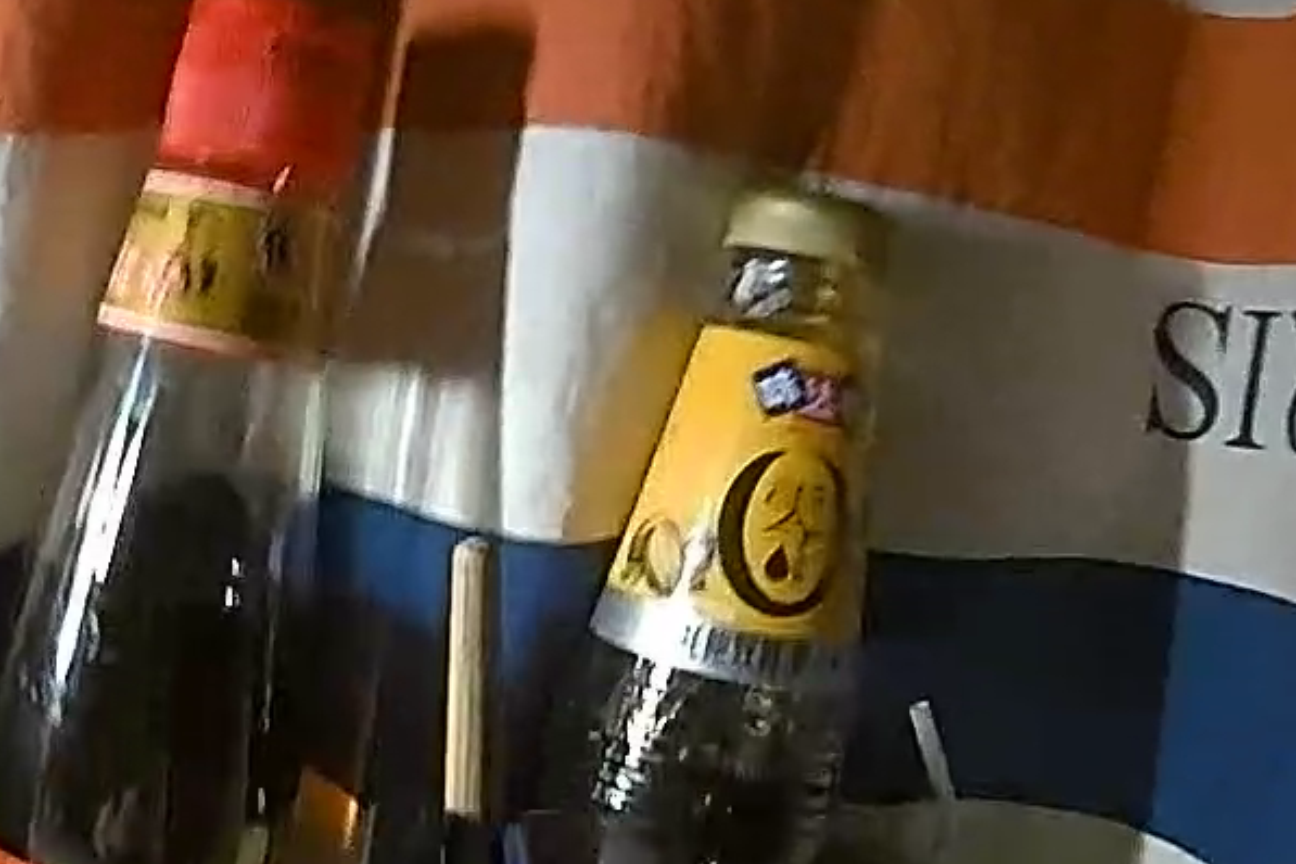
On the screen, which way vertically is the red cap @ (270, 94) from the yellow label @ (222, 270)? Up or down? up
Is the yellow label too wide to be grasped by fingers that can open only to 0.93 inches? Yes
